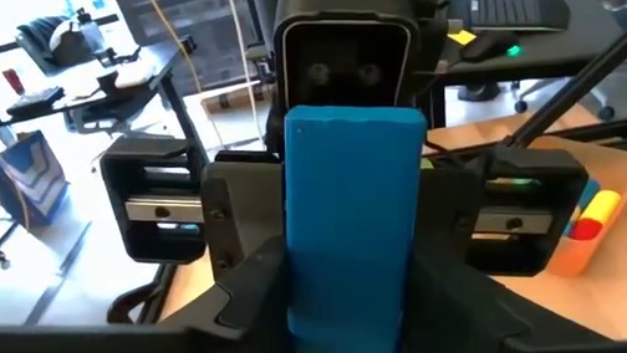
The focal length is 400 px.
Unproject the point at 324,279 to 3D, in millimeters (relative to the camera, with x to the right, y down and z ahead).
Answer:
(2, 25, 97)

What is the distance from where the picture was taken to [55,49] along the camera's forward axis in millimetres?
2485

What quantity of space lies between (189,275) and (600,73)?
24.46 inches

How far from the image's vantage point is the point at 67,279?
6.736 ft

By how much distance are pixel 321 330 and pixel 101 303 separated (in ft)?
6.925

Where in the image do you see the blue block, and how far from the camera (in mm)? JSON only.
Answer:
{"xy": [351, 241], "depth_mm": 93}

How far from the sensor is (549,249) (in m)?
0.166

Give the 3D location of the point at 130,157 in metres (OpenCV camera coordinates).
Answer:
(-0.068, -0.007, 0.147)

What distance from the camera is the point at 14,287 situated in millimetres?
2067

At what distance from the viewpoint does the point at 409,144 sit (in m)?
0.086

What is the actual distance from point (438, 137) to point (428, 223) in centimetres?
63.8

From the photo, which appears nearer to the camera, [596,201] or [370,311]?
[370,311]

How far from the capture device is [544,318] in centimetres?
6.4

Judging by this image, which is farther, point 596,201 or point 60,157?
point 60,157

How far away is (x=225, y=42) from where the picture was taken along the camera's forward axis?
321.5 centimetres

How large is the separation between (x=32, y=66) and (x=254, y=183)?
3222mm

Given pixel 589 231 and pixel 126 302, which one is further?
pixel 126 302

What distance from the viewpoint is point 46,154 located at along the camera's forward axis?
2643 mm
